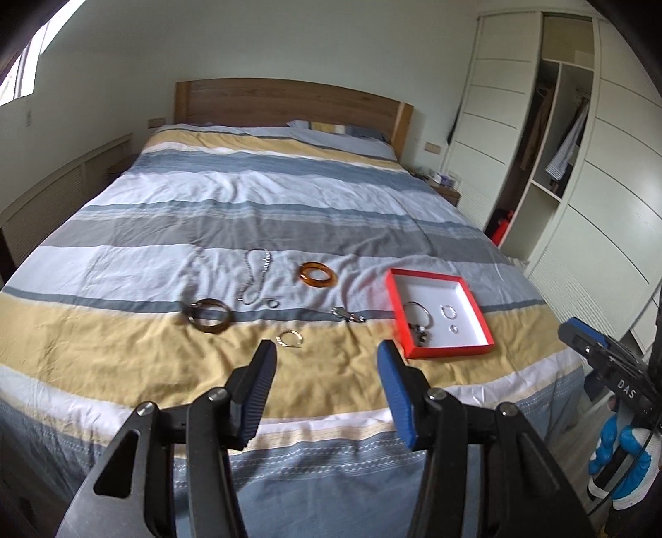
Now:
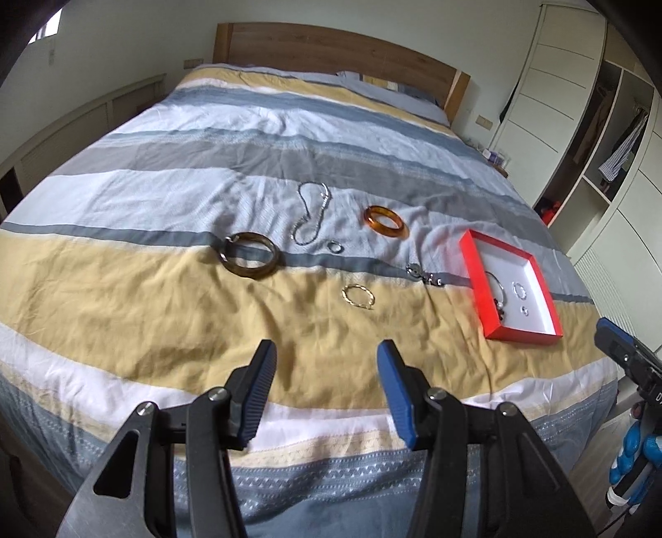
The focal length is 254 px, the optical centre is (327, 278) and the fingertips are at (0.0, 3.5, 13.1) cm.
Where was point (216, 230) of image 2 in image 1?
[184, 299]
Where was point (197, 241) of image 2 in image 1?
[172, 308]
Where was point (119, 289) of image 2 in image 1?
[119, 346]
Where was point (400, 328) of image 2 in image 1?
[322, 359]
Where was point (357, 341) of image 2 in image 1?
[287, 371]
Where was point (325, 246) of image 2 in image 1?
[265, 303]
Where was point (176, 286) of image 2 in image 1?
[160, 343]
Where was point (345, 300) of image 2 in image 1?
[279, 343]
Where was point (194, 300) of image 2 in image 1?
[174, 351]
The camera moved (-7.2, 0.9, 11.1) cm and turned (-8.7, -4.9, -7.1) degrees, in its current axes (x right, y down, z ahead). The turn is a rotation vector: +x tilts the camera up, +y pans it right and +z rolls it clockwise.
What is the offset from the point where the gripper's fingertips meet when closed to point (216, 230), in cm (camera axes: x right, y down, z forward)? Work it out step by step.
In image 1: (184, 299)
Lens distortion: too large to triangulate
Depth ≈ 31.5 cm
Right of the camera ≈ -14.9 cm
Down from the camera ≈ -6.4 cm
Offset = (right, down, depth) - fingertips = (-14.9, -6.4, 31.5) - (0.0, 3.5, 13.1) = (-14.9, -9.9, 18.4) cm
Between the fingers? no
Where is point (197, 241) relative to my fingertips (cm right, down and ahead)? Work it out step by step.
In image 1: (172, 308)
Lens distortion: too large to triangulate
Depth ≈ 29.5 cm
Right of the camera ≈ -16.7 cm
Down from the camera ≈ -4.8 cm
Offset = (right, down, depth) - fingertips = (-16.7, -4.8, 29.5) - (0.0, 3.5, 13.1) = (-16.7, -8.3, 16.4) cm
Between the fingers? no
